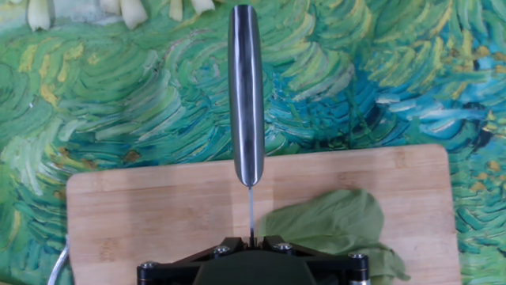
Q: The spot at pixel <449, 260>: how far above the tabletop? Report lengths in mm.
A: 16 millimeters.
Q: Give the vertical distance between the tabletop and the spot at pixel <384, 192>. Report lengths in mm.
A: 17 millimeters.
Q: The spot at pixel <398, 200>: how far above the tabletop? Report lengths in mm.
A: 17 millimeters.
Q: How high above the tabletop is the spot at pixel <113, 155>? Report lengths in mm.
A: 0 millimeters.
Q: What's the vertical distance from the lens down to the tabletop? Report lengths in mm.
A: 319 millimeters.
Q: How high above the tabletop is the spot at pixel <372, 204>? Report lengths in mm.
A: 25 millimeters.
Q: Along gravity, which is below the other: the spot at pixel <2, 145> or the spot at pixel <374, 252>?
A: The spot at pixel <2, 145>.
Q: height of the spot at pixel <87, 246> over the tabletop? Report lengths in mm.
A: 18 millimeters.
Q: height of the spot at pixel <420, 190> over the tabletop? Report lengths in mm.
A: 17 millimeters.
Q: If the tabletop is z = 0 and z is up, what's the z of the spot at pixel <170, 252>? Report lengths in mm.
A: 18 millimeters.
